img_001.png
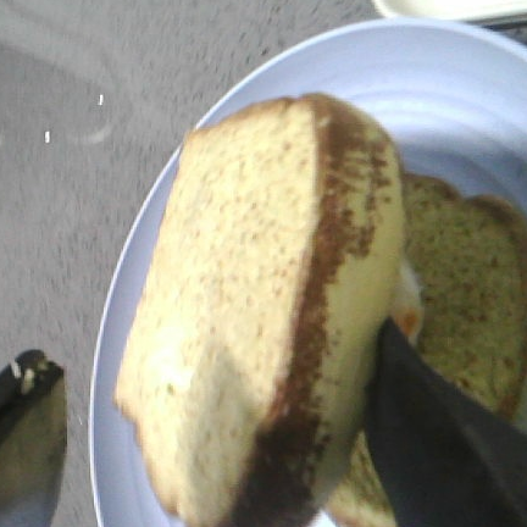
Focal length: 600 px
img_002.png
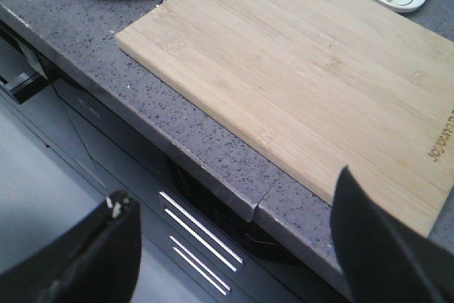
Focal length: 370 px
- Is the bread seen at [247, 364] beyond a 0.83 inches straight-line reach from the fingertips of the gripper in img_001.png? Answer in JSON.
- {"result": false}
